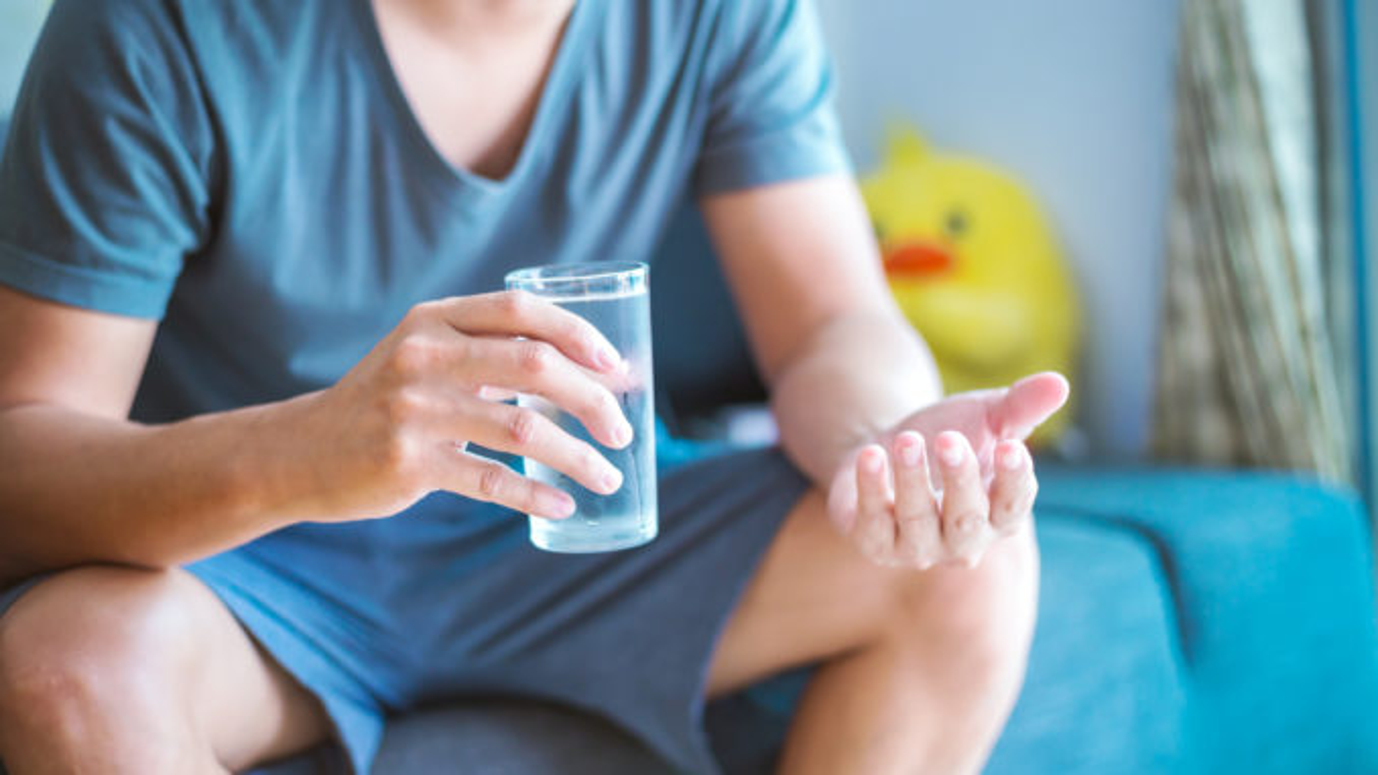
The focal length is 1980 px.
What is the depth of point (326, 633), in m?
1.094
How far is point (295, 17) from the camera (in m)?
1.095
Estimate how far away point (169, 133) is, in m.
1.050
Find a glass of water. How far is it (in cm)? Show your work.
Location: (635, 397)
Edges: (598, 263), (606, 550)
Span in the image = √((606 − 598)² + (550 − 263)²) = 287 px
True span ≈ 13.5 cm
Depth = focal length × true span ÷ span in the image = 1980 × 13.5 ÷ 287 = 93.1 cm
